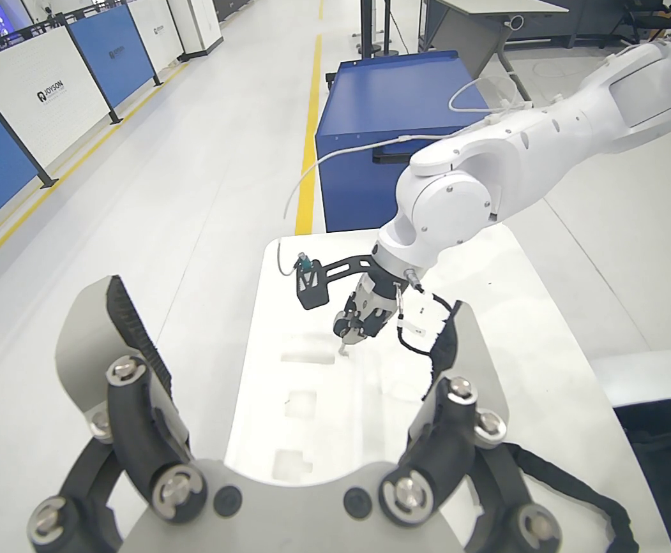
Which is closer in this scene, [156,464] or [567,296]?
[156,464]

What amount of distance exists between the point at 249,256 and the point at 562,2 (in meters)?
4.253

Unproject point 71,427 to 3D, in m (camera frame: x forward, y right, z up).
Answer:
(1.063, -1.075, -0.620)

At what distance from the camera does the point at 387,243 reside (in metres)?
0.376

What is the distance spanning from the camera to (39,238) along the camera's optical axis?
1963 mm

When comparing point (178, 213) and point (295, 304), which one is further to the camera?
point (178, 213)

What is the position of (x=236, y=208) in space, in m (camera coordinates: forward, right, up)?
(1.973, -0.651, 0.448)

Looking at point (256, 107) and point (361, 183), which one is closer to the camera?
point (361, 183)

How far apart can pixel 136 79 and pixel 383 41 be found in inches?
127.73

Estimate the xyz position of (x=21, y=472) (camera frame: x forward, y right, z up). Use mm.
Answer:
(939, -1214, -765)

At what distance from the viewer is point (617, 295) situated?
1360 mm

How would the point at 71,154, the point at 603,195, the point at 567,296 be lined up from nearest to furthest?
the point at 567,296, the point at 603,195, the point at 71,154

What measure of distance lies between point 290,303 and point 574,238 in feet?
5.221

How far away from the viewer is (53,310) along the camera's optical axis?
1487 mm

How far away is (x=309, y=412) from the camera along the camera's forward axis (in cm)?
46.9

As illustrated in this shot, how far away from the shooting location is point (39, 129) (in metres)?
2.466

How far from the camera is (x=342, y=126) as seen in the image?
752 mm

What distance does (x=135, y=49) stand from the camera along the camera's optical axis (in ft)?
12.319

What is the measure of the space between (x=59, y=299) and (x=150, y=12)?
4.814m

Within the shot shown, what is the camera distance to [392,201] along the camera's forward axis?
0.816 metres

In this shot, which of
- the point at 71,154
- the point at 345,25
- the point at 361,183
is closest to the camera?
the point at 361,183

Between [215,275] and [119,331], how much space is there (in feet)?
5.269

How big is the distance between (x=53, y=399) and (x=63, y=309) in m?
0.573
